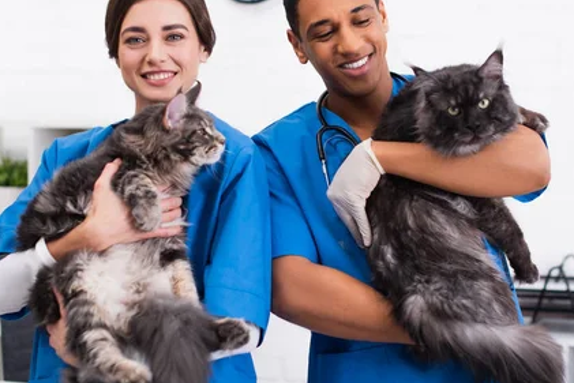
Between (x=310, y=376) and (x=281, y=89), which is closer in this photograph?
(x=310, y=376)

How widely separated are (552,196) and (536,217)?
4.3 inches

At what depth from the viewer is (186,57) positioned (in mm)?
1622

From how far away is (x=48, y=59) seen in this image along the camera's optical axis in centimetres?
405

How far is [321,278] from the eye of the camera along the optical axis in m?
1.46

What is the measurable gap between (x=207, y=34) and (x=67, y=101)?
2.52 meters

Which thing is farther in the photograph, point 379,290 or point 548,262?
point 548,262

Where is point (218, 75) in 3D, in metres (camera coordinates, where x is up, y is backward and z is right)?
(0.55, -3.72, -0.32)

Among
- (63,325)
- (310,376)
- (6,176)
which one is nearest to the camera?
(63,325)

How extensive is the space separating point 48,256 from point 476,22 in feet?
7.69

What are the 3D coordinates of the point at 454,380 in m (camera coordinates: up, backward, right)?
(-0.36, -1.47, 0.32)

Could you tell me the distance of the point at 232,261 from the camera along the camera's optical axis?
4.78 ft

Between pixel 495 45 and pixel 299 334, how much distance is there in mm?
1574

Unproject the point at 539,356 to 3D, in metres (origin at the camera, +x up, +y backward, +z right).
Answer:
(-0.29, -1.38, 0.45)

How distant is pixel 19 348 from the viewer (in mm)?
2951

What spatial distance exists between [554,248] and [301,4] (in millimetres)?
2044

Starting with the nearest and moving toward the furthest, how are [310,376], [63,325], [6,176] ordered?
1. [63,325]
2. [310,376]
3. [6,176]

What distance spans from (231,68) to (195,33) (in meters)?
2.05

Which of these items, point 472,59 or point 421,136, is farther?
point 472,59

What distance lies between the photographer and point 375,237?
1493 millimetres

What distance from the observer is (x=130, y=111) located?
3923 mm

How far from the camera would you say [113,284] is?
142cm

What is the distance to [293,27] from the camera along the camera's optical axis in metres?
1.66
